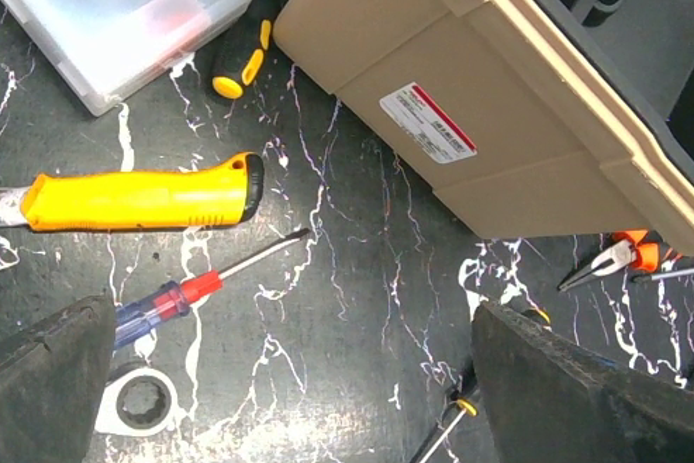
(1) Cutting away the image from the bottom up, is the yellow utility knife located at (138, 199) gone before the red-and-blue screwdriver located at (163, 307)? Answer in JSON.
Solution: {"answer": "no"}
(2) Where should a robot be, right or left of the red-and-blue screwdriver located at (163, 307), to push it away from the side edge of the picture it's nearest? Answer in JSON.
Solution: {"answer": "left"}
